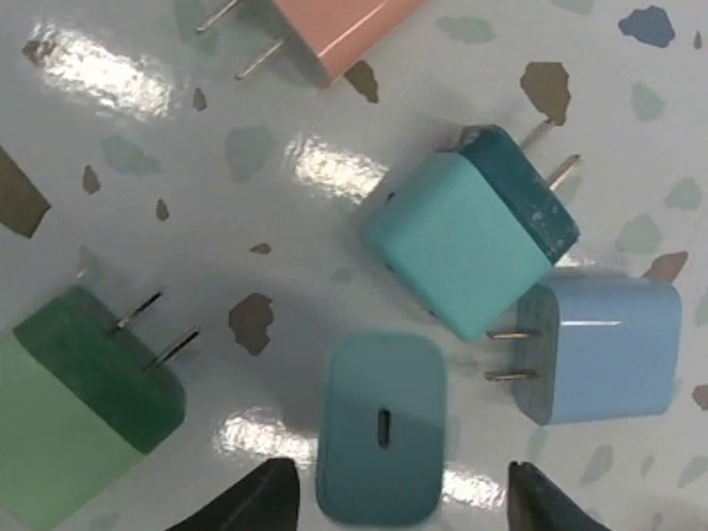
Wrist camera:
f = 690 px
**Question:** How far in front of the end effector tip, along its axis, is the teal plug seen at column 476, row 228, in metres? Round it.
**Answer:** Around 0.06 metres to go.

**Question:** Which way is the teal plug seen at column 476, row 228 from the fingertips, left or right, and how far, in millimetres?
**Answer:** Roughly 18 millimetres right.

